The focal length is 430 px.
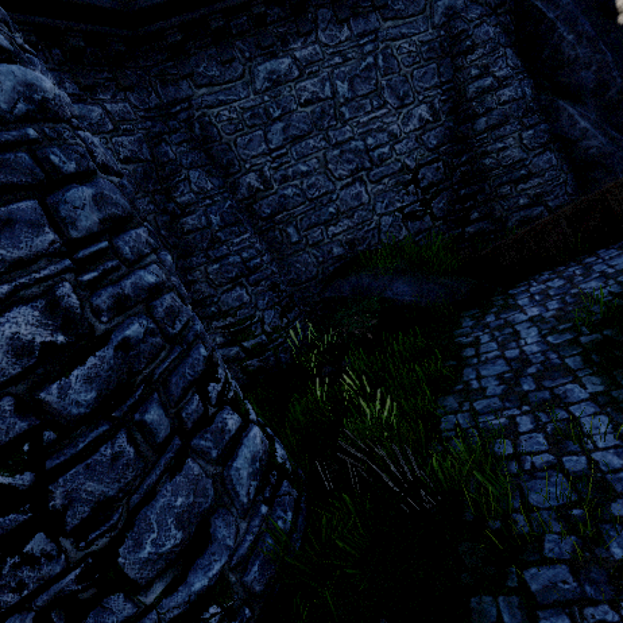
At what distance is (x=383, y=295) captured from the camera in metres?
10.9

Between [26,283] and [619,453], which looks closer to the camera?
[26,283]

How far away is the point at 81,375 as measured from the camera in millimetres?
3174

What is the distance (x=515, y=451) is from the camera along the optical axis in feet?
15.9

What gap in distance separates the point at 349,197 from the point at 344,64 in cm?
310

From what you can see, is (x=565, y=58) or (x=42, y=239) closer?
(x=42, y=239)

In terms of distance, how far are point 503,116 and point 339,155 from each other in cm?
425

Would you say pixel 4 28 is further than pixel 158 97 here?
No

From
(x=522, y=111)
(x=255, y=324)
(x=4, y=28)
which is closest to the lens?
(x=4, y=28)

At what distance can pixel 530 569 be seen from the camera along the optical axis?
342 cm

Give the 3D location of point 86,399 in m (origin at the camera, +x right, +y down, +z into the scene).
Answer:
(-1.72, 0.69, 3.16)

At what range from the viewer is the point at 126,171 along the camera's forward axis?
8.93 metres

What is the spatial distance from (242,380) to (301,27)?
8.30 m

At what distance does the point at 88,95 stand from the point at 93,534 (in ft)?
27.6

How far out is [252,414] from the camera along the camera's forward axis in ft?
17.9

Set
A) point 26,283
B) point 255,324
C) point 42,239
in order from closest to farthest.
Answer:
point 26,283 → point 42,239 → point 255,324

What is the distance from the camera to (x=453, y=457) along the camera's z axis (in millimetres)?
4844

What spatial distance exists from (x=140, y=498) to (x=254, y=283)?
6685 mm

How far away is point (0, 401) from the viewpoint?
9.32 ft

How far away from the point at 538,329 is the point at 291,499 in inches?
198

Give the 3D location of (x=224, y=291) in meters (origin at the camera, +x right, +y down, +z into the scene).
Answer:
(-1.96, -0.39, 9.56)

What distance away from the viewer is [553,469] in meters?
4.39

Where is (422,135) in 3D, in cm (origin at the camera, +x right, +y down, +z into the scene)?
(290, -459, 1217)
